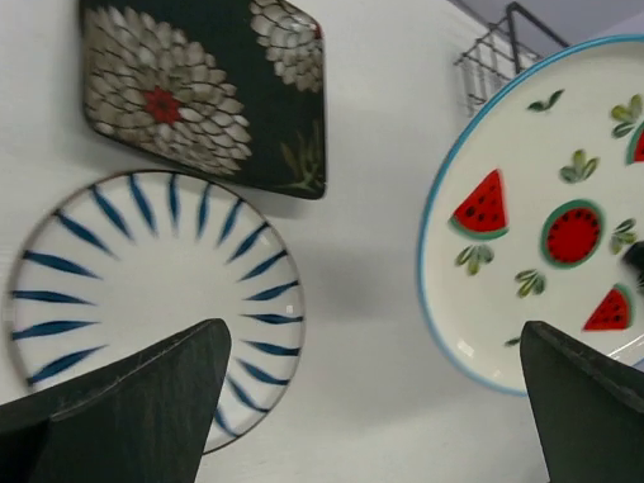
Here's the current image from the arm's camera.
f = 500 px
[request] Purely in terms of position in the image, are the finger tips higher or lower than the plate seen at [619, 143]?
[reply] Lower.
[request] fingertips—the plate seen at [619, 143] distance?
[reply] 184mm.
